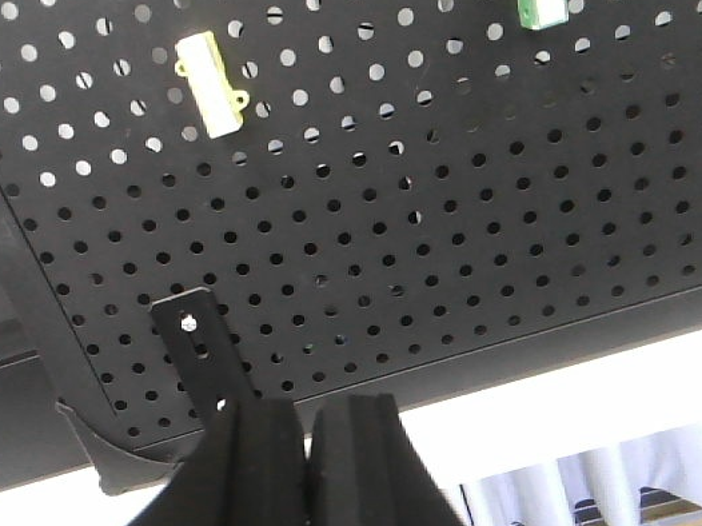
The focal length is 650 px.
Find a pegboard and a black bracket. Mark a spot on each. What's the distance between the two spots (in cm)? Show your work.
Pegboard: pixel (449, 182), depth: about 27.5 cm
Black bracket: pixel (187, 319), depth: about 29.7 cm
Offset in the image plane: about 12.8 cm
Depth offset = 29.7 - 27.5 = 2.2 cm
Straight-line distance = sqrt(offset in the image plane^2 + depth offset^2) = sqrt(12.8^2 + 2.2^2) = 13.0 cm
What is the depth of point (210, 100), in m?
0.244
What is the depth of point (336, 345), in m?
0.303
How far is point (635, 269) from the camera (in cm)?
29.2
